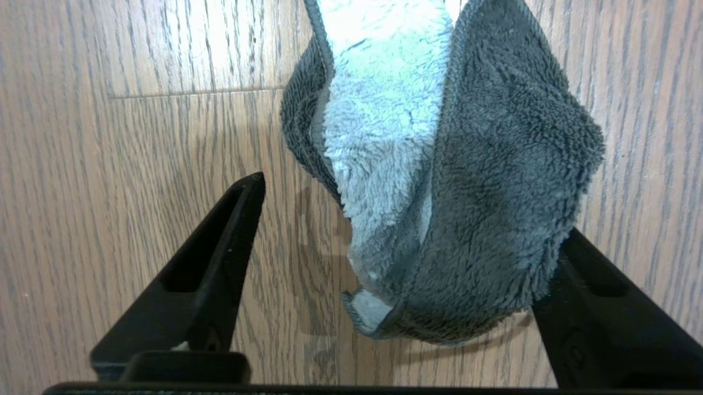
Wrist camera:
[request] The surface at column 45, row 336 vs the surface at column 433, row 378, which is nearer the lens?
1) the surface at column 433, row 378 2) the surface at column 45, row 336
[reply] 1) the surface at column 433, row 378
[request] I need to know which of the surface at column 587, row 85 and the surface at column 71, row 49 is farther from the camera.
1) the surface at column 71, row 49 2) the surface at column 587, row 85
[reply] 1) the surface at column 71, row 49
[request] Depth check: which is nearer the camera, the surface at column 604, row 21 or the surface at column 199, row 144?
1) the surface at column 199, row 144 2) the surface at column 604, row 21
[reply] 2) the surface at column 604, row 21
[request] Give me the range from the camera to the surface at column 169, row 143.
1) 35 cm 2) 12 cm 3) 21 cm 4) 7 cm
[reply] 3) 21 cm
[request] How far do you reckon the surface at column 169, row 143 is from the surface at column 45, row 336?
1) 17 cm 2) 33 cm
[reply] 1) 17 cm
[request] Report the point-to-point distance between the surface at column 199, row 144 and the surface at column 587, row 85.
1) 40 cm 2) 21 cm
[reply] 2) 21 cm
